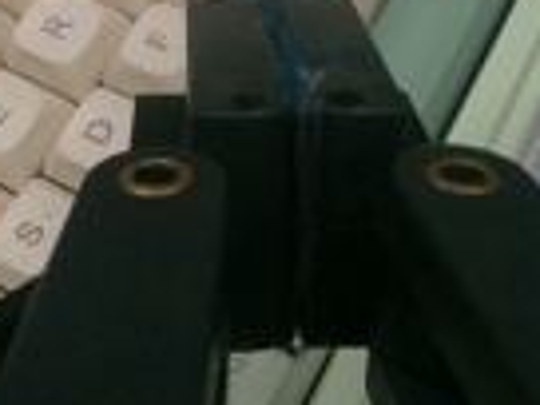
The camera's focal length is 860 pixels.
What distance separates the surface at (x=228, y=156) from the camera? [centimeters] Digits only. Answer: 8.4
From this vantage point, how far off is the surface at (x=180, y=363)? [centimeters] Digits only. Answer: 5.9
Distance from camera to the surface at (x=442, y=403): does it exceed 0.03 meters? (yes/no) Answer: yes
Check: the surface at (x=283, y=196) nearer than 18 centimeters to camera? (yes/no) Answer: yes
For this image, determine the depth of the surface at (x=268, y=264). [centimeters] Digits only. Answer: 8.8
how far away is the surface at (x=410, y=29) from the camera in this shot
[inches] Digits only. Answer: 5.4
